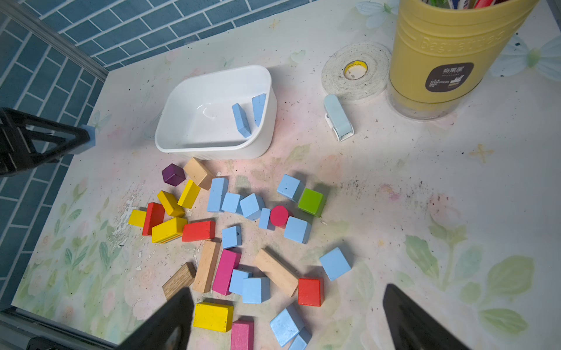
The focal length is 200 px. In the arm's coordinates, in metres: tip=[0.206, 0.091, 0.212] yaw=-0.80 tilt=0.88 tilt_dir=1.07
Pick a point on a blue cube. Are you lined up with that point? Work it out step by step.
Blue cube: pixel (336, 265)
Going straight down, the gripper lands at: (331, 274)
Offset right in the image ≈ 0.006 m
Offset up in the image ≈ 0.011 m
Image right, in the arm's axes = (cos(yaw), sin(yaw)) = (cos(-0.80), sin(-0.80)) = (0.697, -0.717)
Image up, in the arm's axes = (-sin(yaw), cos(yaw)) = (0.717, 0.697)
Move = offset right × image right + offset up × image up = 0.006 × (0.697, -0.717) + 0.011 × (0.717, 0.697) = (0.012, 0.003) m
New position = tip + move = (0.206, 0.091) + (0.012, 0.003) = (0.218, 0.094) m
Distance to move = √(0.012² + 0.003²) = 0.012 m
Lined up (within 0.02 m)? 0.012 < 0.02, so yes
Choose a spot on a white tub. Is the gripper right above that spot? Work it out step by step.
White tub: pixel (197, 130)
Going straight down, the gripper lands at: (331, 274)
Offset right in the image ≈ -0.291 m
Offset up in the image ≈ 0.281 m
Image right, in the arm's axes = (cos(yaw), sin(yaw)) = (cos(-0.80), sin(-0.80)) = (0.697, -0.717)
Image up, in the arm's axes = (-sin(yaw), cos(yaw)) = (0.717, 0.697)
Move = offset right × image right + offset up × image up = -0.291 × (0.697, -0.717) + 0.281 × (0.717, 0.697) = (-0.001, 0.405) m
New position = tip + move = (0.206, 0.091) + (-0.001, 0.405) = (0.205, 0.496) m
Distance to move = √((-0.001)² + 0.405²) = 0.405 m
Lined up (within 0.02 m)? 0.405 ≥ 0.02, so no
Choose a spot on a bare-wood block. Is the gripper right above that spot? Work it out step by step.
Bare-wood block: pixel (182, 280)
Going straight down, the gripper lands at: (331, 274)
Offset right in the image ≈ -0.255 m
Offset up in the image ≈ -0.016 m
Image right, in the arm's axes = (cos(yaw), sin(yaw)) = (cos(-0.80), sin(-0.80)) = (0.697, -0.717)
Image up, in the arm's axes = (-sin(yaw), cos(yaw)) = (0.717, 0.697)
Move = offset right × image right + offset up × image up = -0.255 × (0.697, -0.717) + (-0.016) × (0.717, 0.697) = (-0.189, 0.172) m
New position = tip + move = (0.206, 0.091) + (-0.189, 0.172) = (0.017, 0.263) m
Distance to move = √((-0.189)² + 0.172²) = 0.256 m
Lined up (within 0.02 m)? 0.256 ≥ 0.02, so no
